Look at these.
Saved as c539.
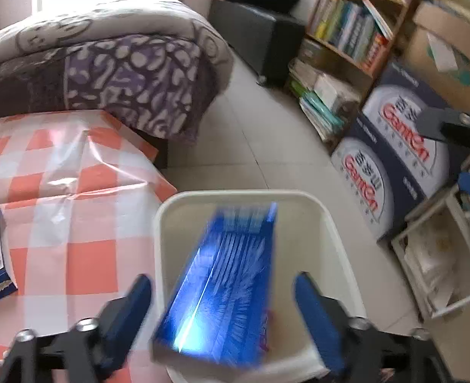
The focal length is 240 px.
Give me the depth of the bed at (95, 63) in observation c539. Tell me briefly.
Approximately 34.3cm.
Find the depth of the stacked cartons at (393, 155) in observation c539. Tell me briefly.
Approximately 57.4cm.
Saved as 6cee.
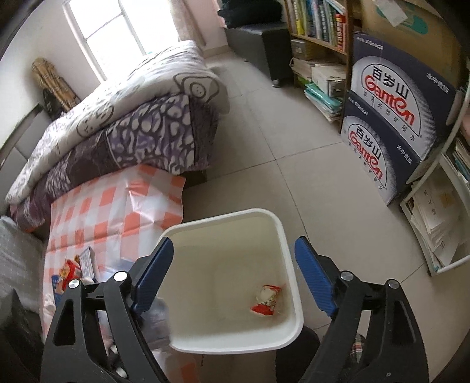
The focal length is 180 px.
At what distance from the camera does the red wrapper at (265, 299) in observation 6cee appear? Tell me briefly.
Around 38.9cm.
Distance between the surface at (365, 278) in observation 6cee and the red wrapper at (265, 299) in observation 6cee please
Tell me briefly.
Looks like 30.6cm.
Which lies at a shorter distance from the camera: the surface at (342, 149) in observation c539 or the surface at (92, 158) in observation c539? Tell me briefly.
The surface at (92, 158) in observation c539 is closer to the camera.
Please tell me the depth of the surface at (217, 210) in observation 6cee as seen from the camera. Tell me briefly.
The depth is 62.4cm.
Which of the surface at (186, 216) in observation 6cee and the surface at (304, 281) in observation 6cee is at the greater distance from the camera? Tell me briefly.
The surface at (186, 216) in observation 6cee, it's more distant.
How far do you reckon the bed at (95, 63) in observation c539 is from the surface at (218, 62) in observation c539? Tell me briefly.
That's roughly 28.9cm.
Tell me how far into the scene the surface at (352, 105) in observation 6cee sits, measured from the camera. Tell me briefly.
That's 48.6cm.
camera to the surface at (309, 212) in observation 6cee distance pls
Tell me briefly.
That's 53.9cm.
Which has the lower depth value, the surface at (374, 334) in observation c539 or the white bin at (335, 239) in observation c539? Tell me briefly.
The surface at (374, 334) in observation c539, I think.
